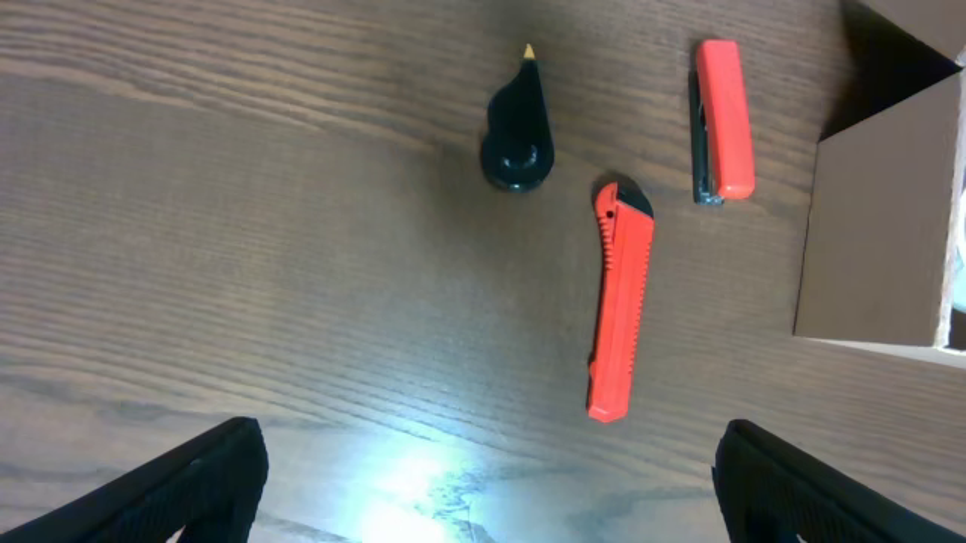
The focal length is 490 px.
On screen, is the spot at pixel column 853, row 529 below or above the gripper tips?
Below.
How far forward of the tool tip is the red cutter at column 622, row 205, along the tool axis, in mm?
Around 223 mm.
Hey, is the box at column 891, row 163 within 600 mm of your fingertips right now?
Yes.
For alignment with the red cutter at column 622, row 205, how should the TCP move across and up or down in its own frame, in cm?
8.5 cm right; 2.5 cm down.
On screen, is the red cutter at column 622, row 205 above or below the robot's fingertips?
Above.
